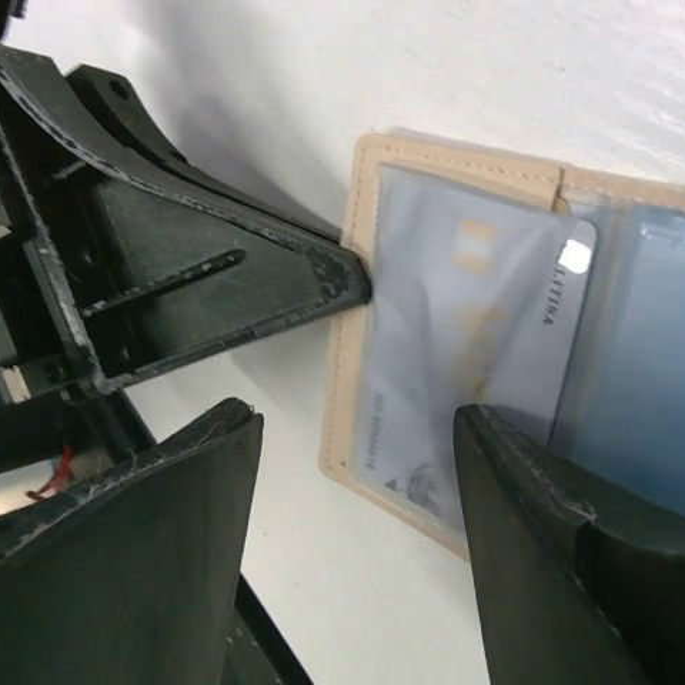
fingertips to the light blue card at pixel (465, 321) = 0.037m.
